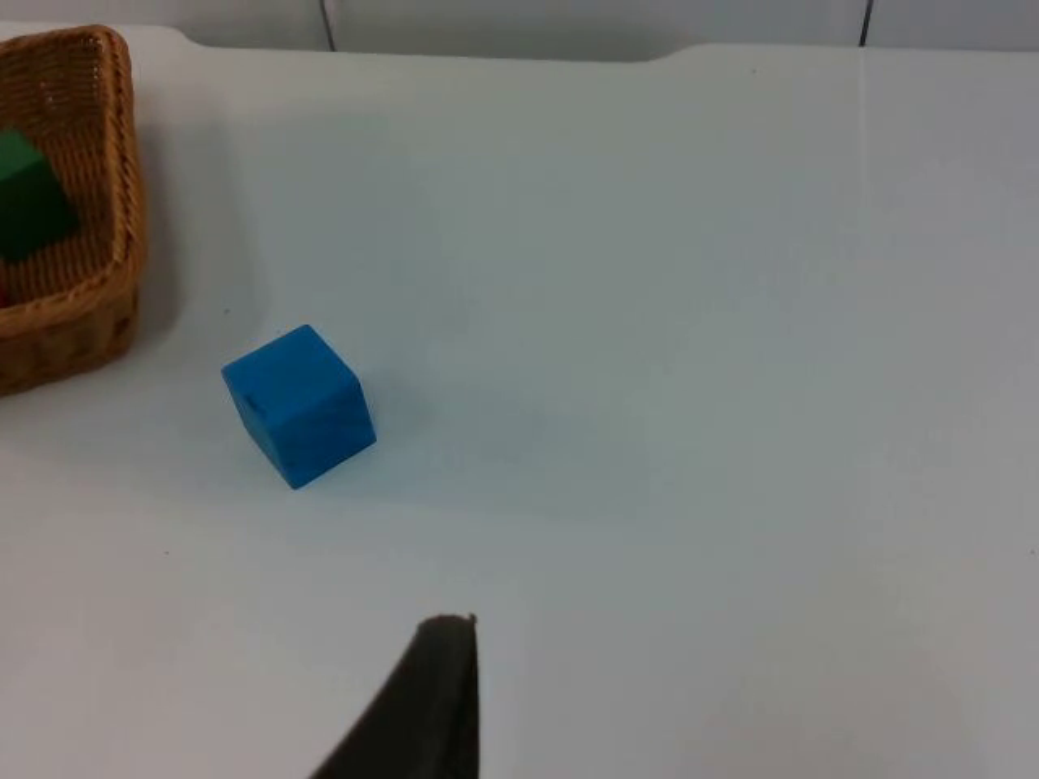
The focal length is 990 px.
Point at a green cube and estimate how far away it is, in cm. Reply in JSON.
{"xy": [38, 218], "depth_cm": 59.4}
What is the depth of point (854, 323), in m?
0.53
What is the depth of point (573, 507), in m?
0.47
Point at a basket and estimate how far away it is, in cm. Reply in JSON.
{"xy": [67, 90], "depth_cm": 68.1}
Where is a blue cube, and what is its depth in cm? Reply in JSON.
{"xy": [297, 396], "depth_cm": 46.2}
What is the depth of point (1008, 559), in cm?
43.4
